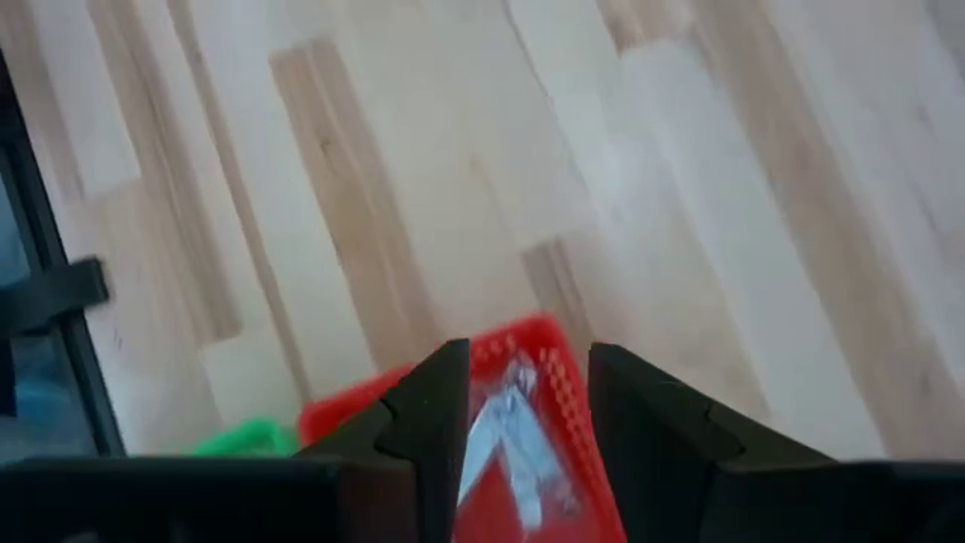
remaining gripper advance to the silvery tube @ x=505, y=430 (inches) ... 4.1
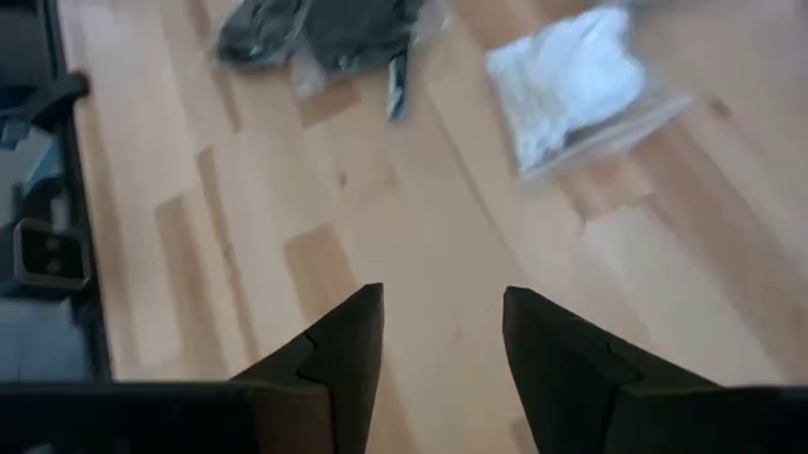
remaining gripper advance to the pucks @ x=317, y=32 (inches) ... 8.9
